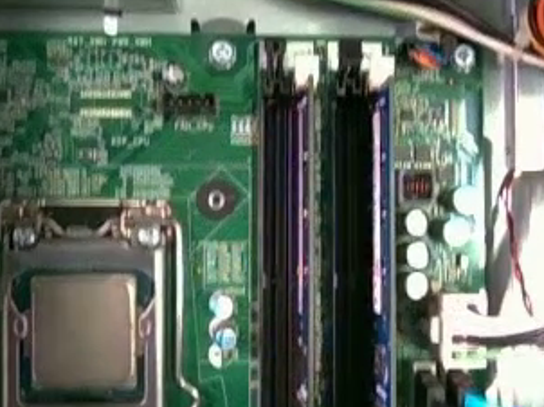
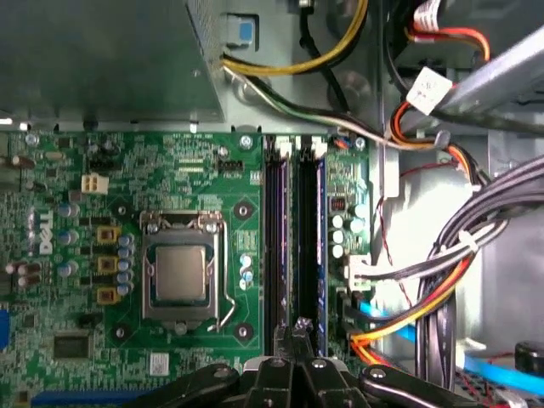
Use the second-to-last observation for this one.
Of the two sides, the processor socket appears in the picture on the left.
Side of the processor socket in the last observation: left.
